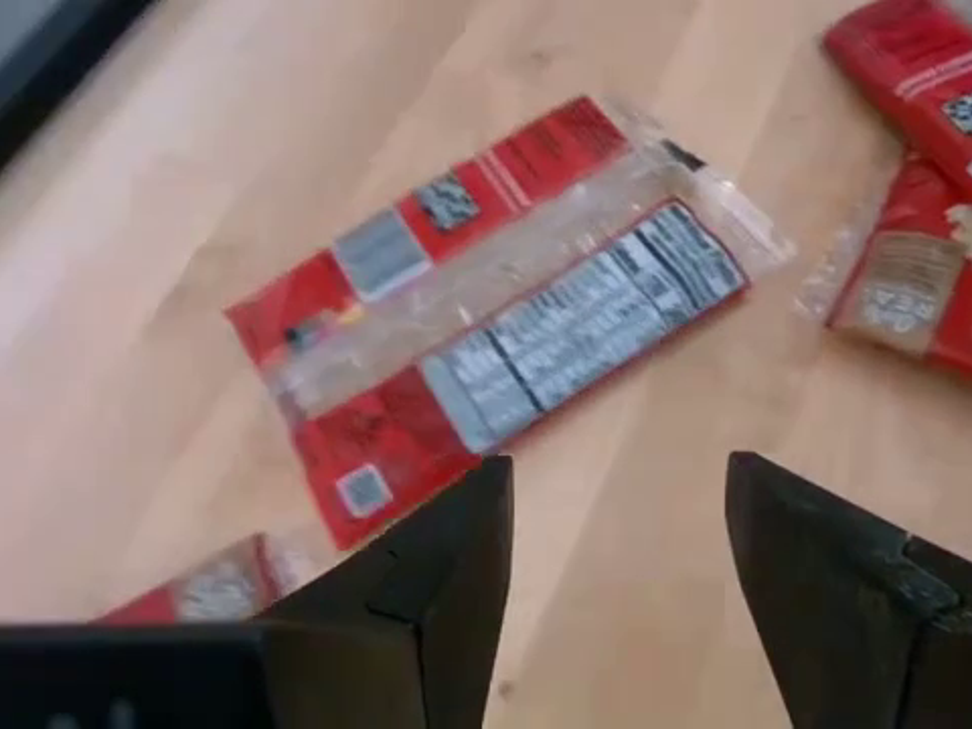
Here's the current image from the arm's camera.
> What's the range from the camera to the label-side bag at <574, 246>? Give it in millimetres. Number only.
226
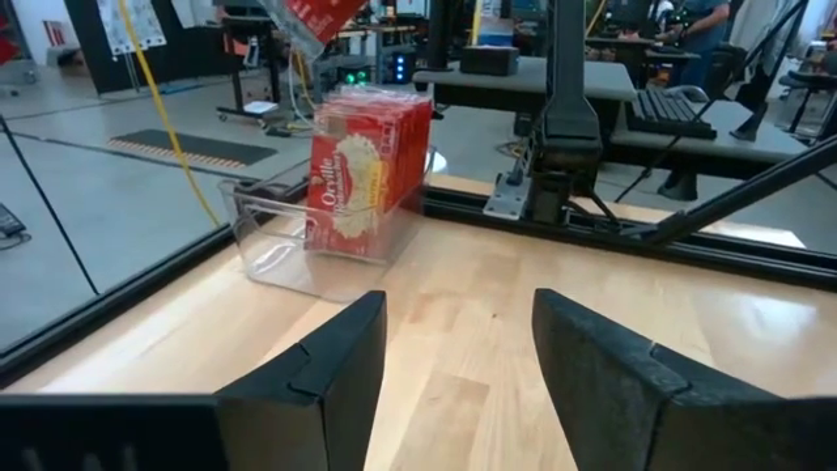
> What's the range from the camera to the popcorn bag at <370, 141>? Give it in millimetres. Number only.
458
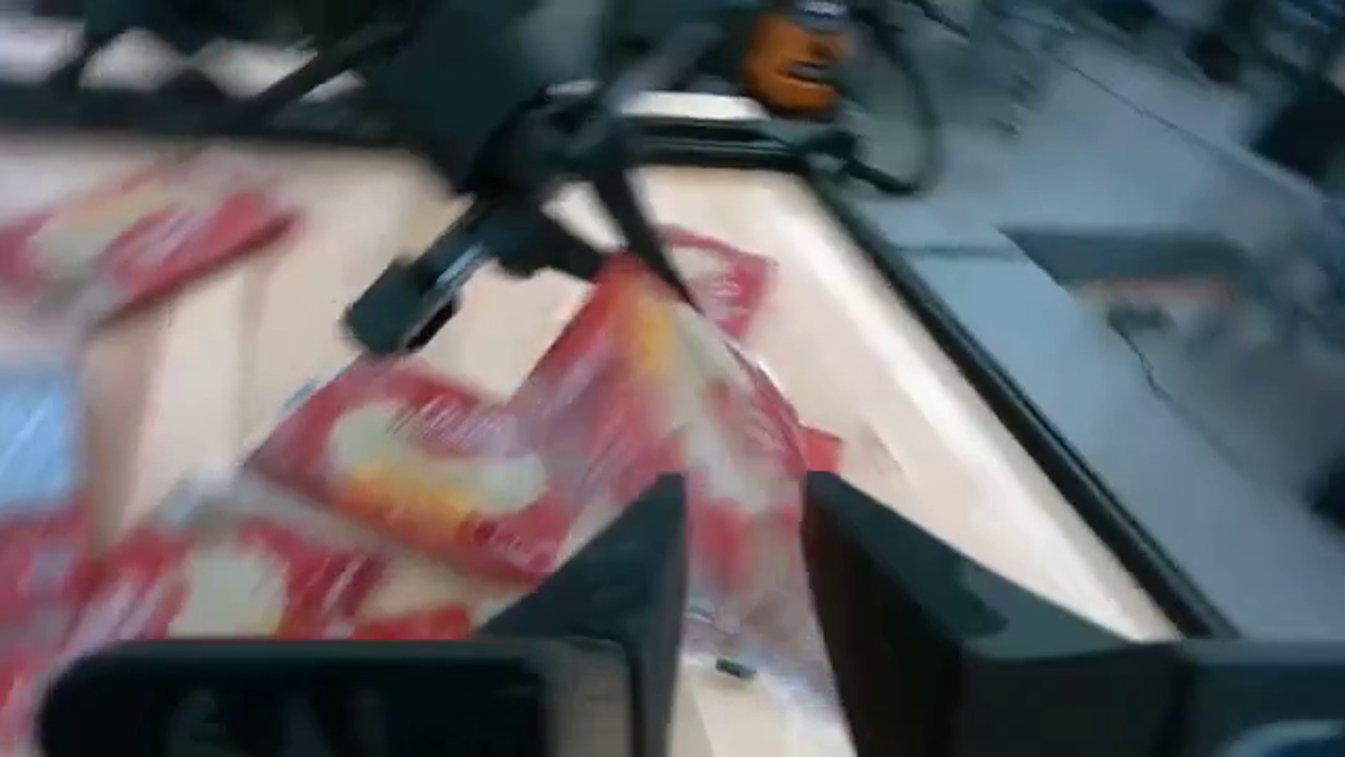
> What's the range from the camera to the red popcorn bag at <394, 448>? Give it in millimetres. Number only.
350
